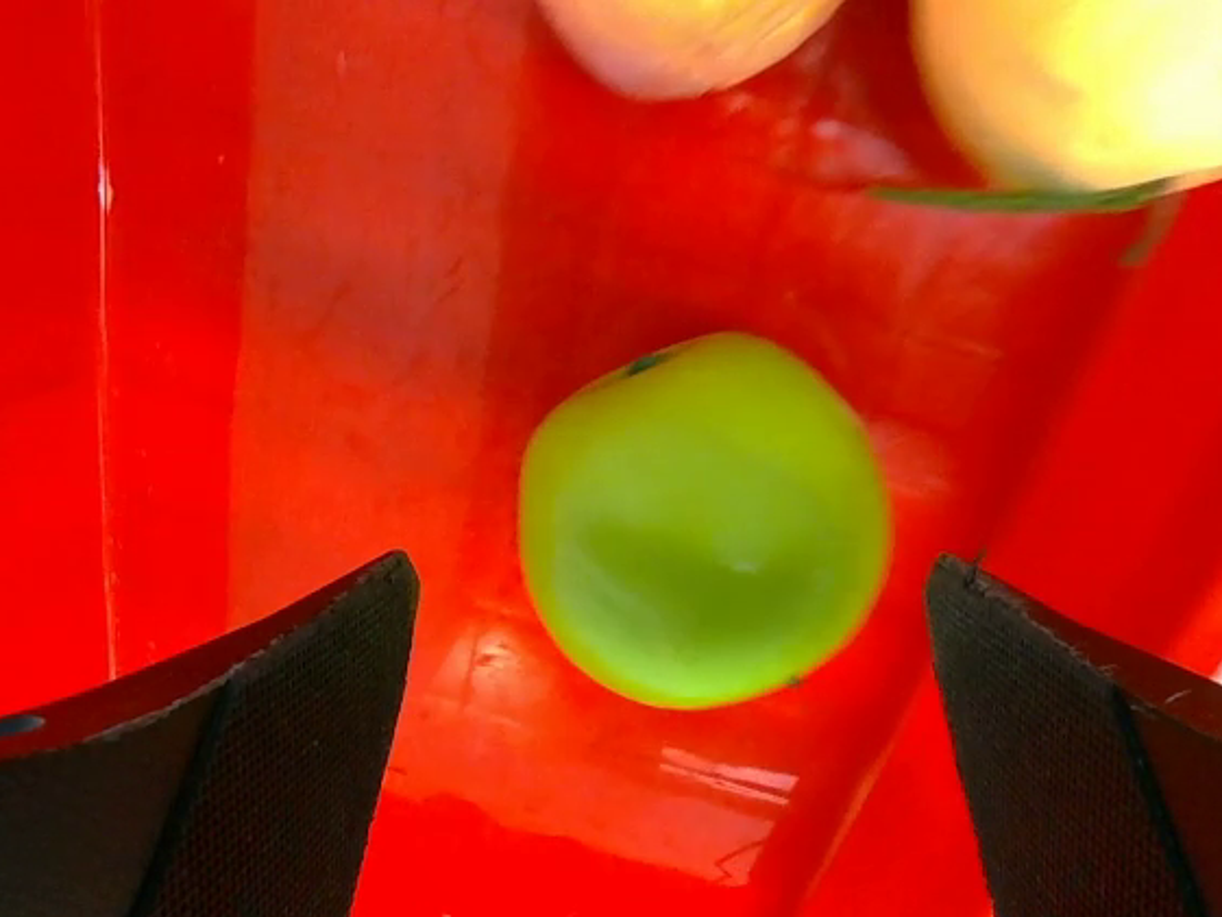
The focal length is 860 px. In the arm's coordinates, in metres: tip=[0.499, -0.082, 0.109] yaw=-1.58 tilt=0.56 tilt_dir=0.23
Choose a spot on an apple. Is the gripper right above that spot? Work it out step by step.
Apple: pixel (704, 521)
Going straight down, the gripper lands at: (675, 589)
Error right in the image ≈ 0.005 m
Error up in the image ≈ 0.013 m
Image right, in the arm's axes = (cos(yaw), sin(yaw)) = (cos(-1.58), sin(-1.58)) = (-0.009, -1.000)
Image up, in the arm's axes = (-sin(yaw), cos(yaw)) = (1.000, -0.009)
Move = error right × image right + error up × image up = 0.005 × (-0.009, -1.000) + 0.013 × (1.000, -0.009) = (0.013, -0.005) m
Target = tip + move = (0.499, -0.082) + (0.013, -0.005) = (0.512, -0.087) m
Length of the move = √(0.013² + (-0.005)²) = 0.014 m
Lined up (within 0.02 m)? 0.014 < 0.02, so yes
